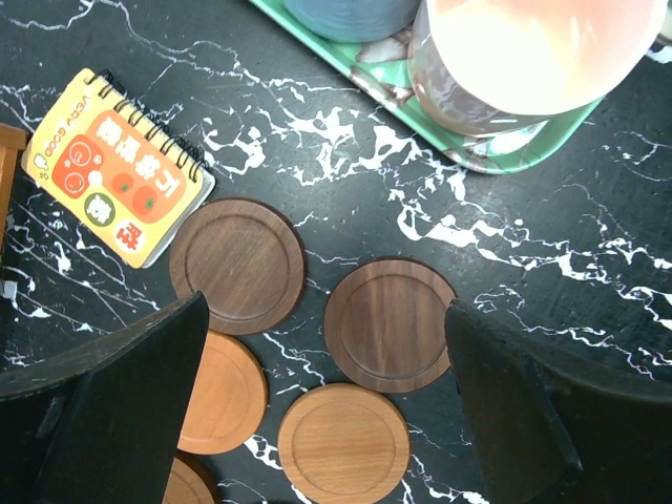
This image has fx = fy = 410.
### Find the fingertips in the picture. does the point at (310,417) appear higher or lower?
lower

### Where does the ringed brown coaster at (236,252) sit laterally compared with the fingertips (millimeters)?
left: 57

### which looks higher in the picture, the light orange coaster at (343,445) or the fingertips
the fingertips

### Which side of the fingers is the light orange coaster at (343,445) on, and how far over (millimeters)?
right: 12

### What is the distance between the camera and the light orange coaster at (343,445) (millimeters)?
276

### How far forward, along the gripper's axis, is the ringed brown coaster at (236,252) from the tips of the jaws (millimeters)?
89

